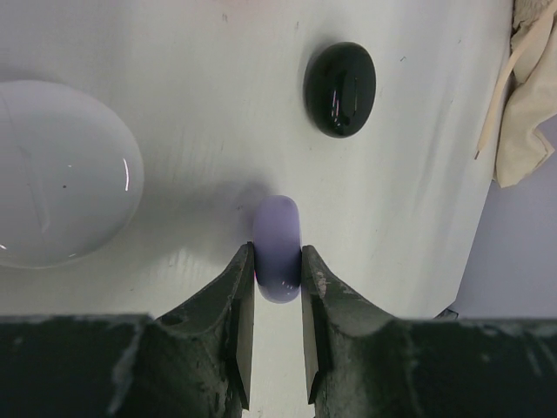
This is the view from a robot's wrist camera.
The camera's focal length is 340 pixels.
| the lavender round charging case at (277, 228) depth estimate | 0.137m. |
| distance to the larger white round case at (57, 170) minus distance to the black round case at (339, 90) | -0.081m. |
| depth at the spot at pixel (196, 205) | 0.143m. |
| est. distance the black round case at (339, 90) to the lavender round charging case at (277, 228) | 0.080m. |
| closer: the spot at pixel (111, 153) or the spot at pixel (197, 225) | The spot at pixel (111, 153). |
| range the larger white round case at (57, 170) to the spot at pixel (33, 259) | 0.025m. |
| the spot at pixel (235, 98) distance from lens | 0.144m. |
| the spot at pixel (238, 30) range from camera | 0.136m. |
